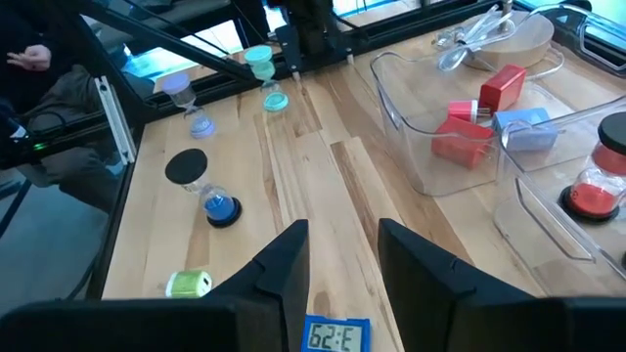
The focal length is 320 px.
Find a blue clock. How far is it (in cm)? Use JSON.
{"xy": [334, 335], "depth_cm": 27.5}
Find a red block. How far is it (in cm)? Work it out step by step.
Location: (457, 150)
Opposite edges: (453, 162), (469, 122)
Apparent span = sqrt((469 - 453)**2 + (162 - 122)**2) = 43 px
Physical span ~ 5.1 cm
Depth = focal length * physical span / apparent span = 320 * 5.1 / 43 = 38.0 cm
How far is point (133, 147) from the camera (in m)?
0.547
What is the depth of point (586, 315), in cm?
3.6
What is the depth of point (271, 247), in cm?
8.1
